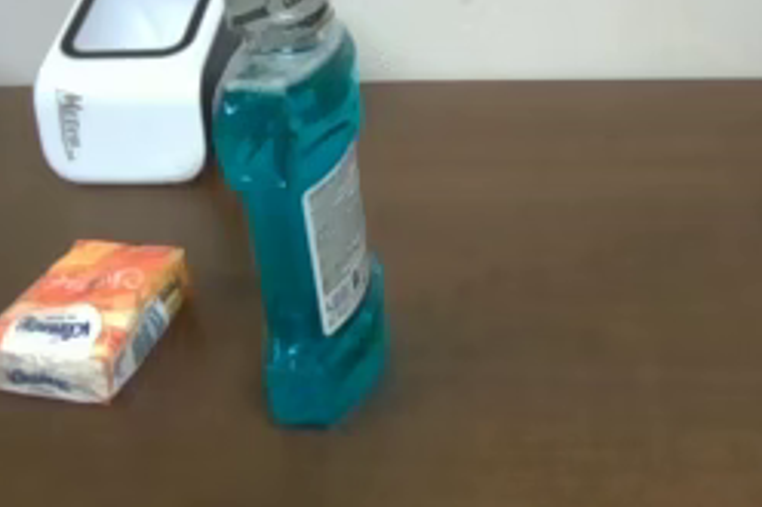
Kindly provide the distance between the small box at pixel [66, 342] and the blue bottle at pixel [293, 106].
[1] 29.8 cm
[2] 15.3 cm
2
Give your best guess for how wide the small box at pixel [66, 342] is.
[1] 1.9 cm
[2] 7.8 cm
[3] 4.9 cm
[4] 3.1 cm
2
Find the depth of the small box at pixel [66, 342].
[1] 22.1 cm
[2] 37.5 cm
2
